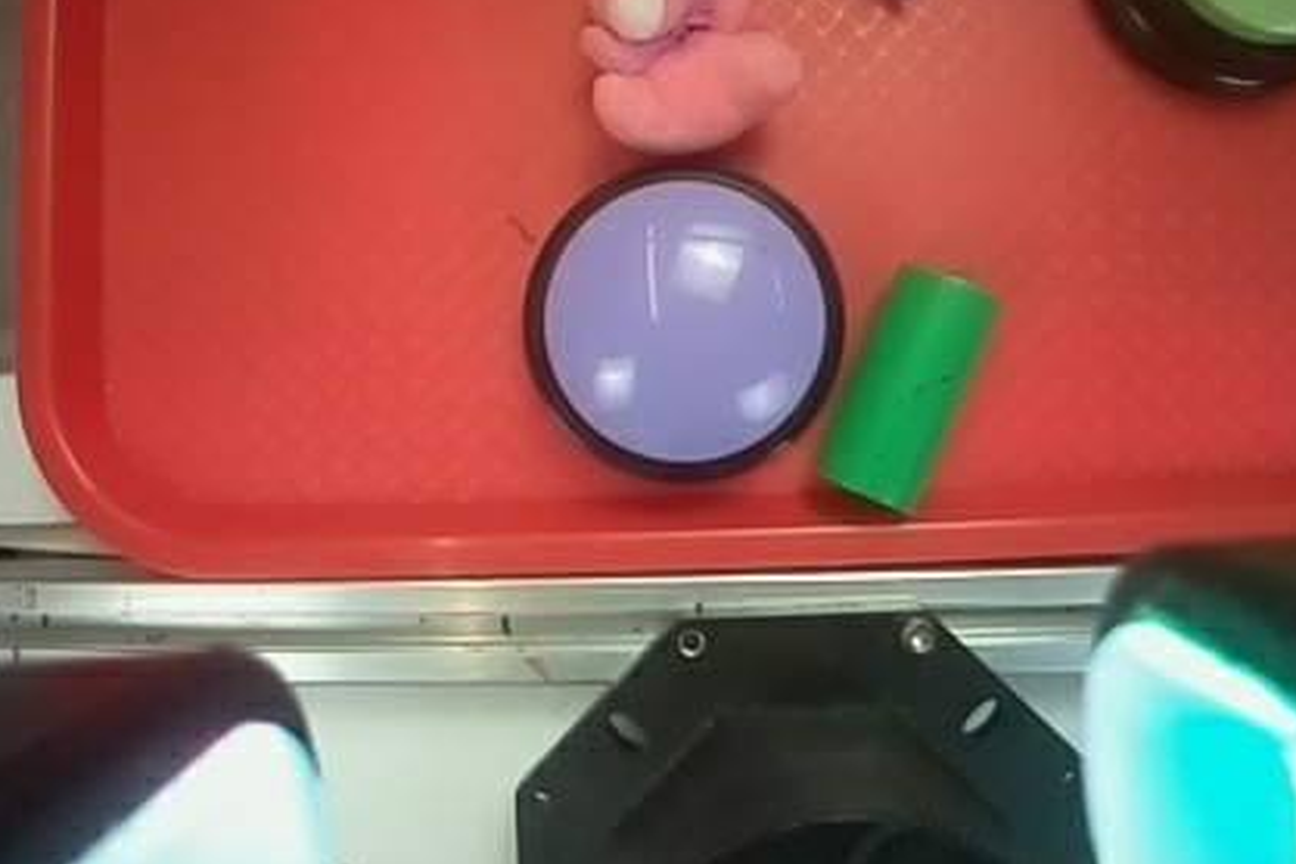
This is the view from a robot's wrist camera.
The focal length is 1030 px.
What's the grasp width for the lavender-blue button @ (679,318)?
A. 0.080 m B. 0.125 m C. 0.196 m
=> A.
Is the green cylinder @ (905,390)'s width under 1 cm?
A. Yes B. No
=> B.
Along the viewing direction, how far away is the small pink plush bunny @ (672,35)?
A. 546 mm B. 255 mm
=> B.
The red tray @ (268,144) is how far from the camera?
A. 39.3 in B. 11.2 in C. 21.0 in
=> B.
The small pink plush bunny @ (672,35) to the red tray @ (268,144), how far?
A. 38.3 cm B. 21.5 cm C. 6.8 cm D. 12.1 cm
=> D.
